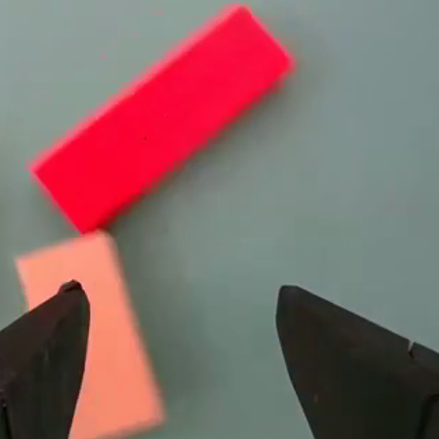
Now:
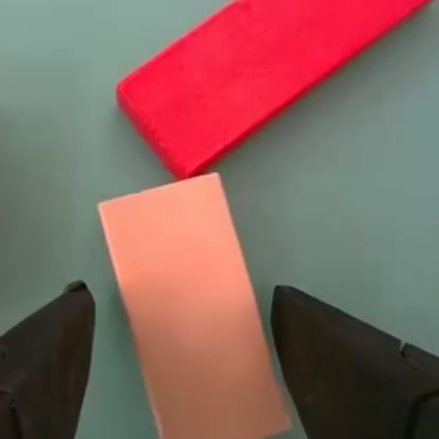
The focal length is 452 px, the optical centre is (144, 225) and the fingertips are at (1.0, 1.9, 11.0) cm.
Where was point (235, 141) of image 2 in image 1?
[125, 204]
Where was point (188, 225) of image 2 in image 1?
[84, 273]
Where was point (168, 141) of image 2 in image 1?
[69, 209]
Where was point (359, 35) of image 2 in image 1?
[219, 120]
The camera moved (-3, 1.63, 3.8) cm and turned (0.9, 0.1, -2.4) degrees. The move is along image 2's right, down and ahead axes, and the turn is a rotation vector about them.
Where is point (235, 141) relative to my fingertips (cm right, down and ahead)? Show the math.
Match in image 1: (125, 204)
Lens distortion: small
With the camera's turn undone = (125, 204) rotated by (-0.9, -0.1, 2.4) degrees = (125, 210)
Disparity in x = 125 - 235 = -110 px
Pixels from centre = 125 - 144 = -19 px
Depth = (focal length · move right - pixels from centre · move ahead) / disparity = (452 · (-3) - (-19) · 3.8) / (-110) = (-1356 - (-72.2)) / (-110) = -1283.8 / (-110) = 11.7 cm
Right of the camera = (x - centre x) · depth / focal length = (235 - 144) · 11.7 / 452 = 2.4 cm
Down from the camera = (y - centre y) · depth / focal length = (141 - 225) · 11.7 / 452 = -2.2 cm
From the fingertips = (right, down, depth) - fingertips = (2.4, -2.2, 11.7) - (1.0, 1.9, 11.0) = (1.4, -4.1, 0.7) cm
Between the fingers? no
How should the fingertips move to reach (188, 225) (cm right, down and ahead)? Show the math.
Match in image 1: (84, 273)
Lens distortion: small
With the camera's turn undone = (84, 273) rotated by (-0.9, -0.1, 2.4) degrees = (81, 278)
Disparity in x = 81 - 188 = -107 px
Pixels from centre = 81 - 144 = -63 px
Depth = (focal length · move right - pixels from centre · move ahead) / disparity = (452 · (-3) - (-63) · 3.8) / (-107) = (-1356 - (-239.4)) / (-107) = -1116.6 / (-107) = 10.4 cm
Right of the camera = (x - centre x) · depth / focal length = (188 - 144) · 10.4 / 452 = 1.0 cm
Down from the camera = (y - centre y) · depth / focal length = (225 - 225) · 10.4 / 452 = 0.0 cm
From the fingertips = (right, down, depth) - fingertips = (1.0, 0.0, 10.4) - (1.0, 1.9, 11.0) = (0.0, -1.9, -0.6) cm
Between the fingers? no
